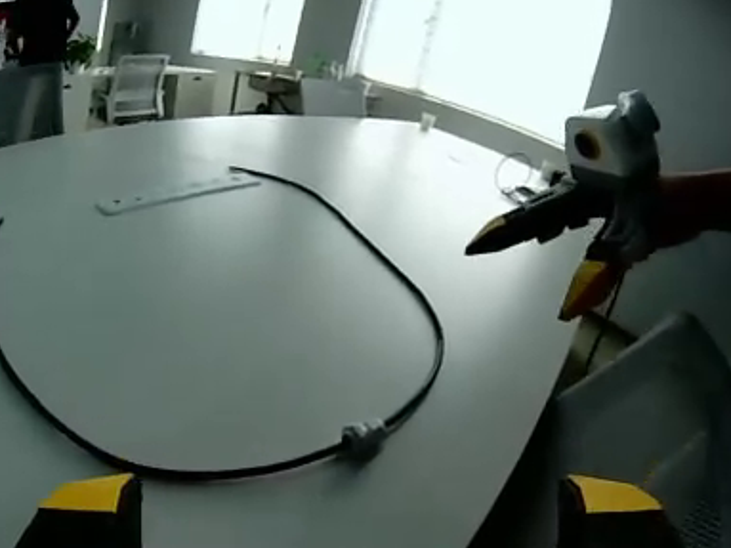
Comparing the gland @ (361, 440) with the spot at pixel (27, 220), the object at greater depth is the spot at pixel (27, 220).
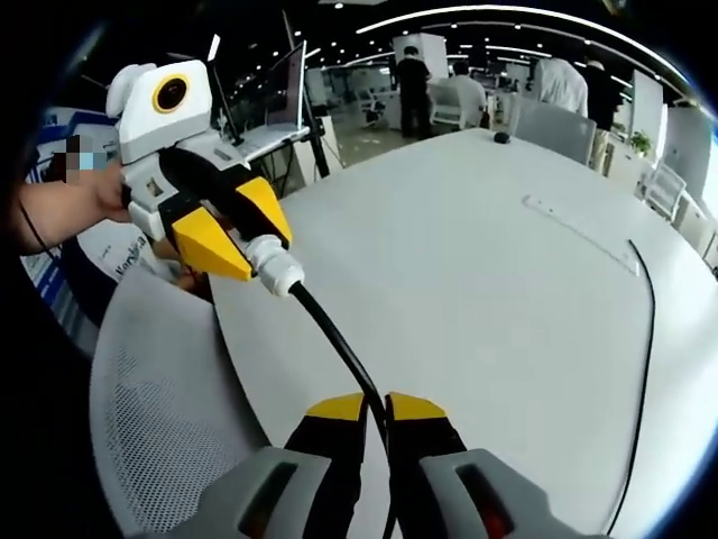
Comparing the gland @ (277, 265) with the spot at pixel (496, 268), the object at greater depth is the spot at pixel (496, 268).
